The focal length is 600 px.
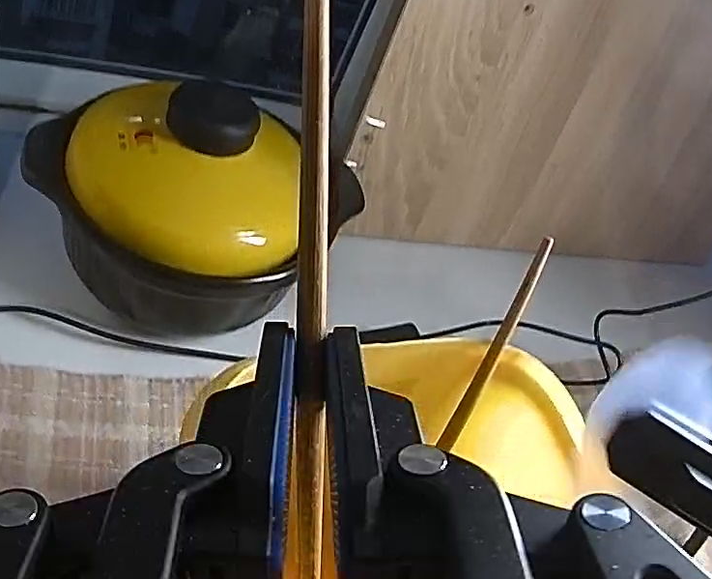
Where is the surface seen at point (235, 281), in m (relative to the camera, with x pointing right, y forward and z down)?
(-0.059, 0.289, -0.003)

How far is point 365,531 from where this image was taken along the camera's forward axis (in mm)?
76

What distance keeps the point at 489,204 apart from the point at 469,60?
13.6 centimetres

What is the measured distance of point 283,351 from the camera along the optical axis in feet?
0.36

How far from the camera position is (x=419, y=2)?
33.5 centimetres

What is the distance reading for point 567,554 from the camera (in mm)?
70

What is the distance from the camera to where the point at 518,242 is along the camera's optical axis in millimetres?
526

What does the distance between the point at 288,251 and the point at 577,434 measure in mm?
171

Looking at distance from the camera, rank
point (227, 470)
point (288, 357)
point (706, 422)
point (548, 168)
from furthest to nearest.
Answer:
point (548, 168) > point (706, 422) > point (288, 357) > point (227, 470)

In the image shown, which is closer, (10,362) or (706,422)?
(706,422)

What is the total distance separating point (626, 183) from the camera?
0.52m

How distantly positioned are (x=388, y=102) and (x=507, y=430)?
0.24 meters

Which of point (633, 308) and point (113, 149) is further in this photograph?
point (633, 308)

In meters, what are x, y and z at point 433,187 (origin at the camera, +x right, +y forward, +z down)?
(0.059, 0.446, -0.077)

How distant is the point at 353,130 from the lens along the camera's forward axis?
395 mm

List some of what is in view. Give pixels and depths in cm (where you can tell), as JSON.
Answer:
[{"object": "wooden chopstick", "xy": [316, 201]}, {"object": "yellow cup", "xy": [536, 414], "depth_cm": 22.3}]

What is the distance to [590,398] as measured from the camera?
0.44 m

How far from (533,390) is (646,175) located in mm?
391
